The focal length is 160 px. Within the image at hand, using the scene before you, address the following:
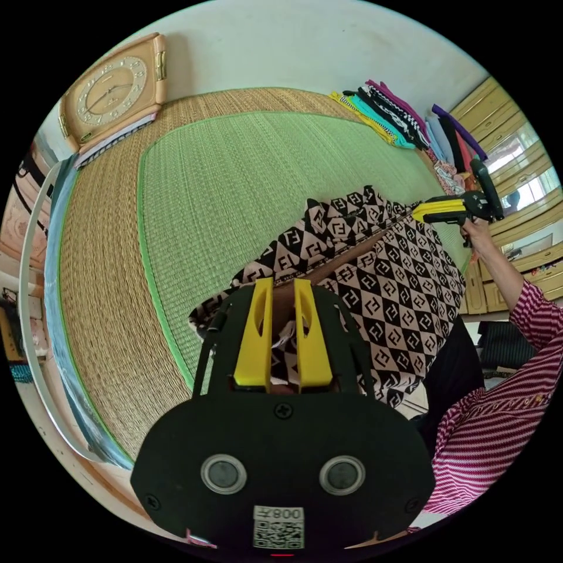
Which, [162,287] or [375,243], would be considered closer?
[162,287]

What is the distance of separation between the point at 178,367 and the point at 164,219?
0.821 feet

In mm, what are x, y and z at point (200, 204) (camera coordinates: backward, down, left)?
(-252, -146, 150)

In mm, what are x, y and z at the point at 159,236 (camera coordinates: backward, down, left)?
(-226, -85, 213)

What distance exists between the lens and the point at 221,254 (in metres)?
0.247

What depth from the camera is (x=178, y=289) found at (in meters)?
0.221

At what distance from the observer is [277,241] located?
0.826 feet

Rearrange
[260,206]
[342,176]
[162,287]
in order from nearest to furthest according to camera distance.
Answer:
1. [162,287]
2. [260,206]
3. [342,176]

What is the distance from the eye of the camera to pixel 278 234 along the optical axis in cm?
27.5

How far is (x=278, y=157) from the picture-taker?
1.013ft

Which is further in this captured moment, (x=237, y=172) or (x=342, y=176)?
(x=342, y=176)

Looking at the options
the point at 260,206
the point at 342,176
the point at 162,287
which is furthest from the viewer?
the point at 342,176

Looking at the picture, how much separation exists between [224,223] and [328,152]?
0.354m

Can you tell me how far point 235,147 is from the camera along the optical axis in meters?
0.290

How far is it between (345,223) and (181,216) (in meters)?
0.306

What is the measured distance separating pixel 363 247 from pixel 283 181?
0.209 meters

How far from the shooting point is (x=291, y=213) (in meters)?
0.288

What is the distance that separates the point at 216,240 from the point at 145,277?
5.43 inches

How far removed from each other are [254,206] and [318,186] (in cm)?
15.3

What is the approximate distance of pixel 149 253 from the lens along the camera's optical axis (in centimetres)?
21.7

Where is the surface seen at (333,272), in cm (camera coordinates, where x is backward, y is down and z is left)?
(-26.3, -2.2, -8.3)

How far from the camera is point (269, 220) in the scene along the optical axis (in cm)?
27.5

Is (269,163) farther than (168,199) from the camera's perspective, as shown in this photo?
Yes
